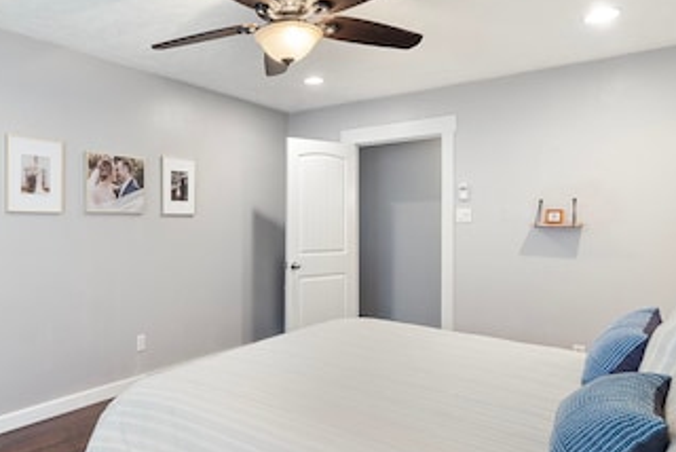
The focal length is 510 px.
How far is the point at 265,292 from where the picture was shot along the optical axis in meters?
4.81

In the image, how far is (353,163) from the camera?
474 centimetres

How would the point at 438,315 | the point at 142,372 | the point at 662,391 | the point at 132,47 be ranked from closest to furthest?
the point at 662,391
the point at 132,47
the point at 142,372
the point at 438,315

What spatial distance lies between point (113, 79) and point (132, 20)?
82 centimetres

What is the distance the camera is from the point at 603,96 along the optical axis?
12.8ft

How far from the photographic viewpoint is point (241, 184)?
4520 mm

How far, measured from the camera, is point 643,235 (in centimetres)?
383

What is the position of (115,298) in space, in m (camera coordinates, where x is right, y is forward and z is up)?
(-1.59, 3.34, -0.52)

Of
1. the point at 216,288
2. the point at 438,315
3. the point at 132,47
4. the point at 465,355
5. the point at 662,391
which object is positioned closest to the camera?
the point at 662,391

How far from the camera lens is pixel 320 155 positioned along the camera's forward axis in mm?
4471

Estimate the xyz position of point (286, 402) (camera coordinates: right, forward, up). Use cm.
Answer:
(-20, 175, -60)

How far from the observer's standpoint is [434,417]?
1.76 m

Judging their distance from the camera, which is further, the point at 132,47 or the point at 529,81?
the point at 529,81

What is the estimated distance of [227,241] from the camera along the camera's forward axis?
14.3 feet

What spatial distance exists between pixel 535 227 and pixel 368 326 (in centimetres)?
172

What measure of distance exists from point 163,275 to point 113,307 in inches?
20.0

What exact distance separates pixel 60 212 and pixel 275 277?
239 centimetres

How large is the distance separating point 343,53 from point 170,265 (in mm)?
1995

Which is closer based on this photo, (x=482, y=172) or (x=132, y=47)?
(x=132, y=47)

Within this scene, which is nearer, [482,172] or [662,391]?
[662,391]

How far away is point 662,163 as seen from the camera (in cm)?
377

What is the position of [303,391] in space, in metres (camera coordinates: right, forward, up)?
(-0.15, 1.87, -0.60)

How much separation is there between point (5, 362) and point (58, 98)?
1662 millimetres
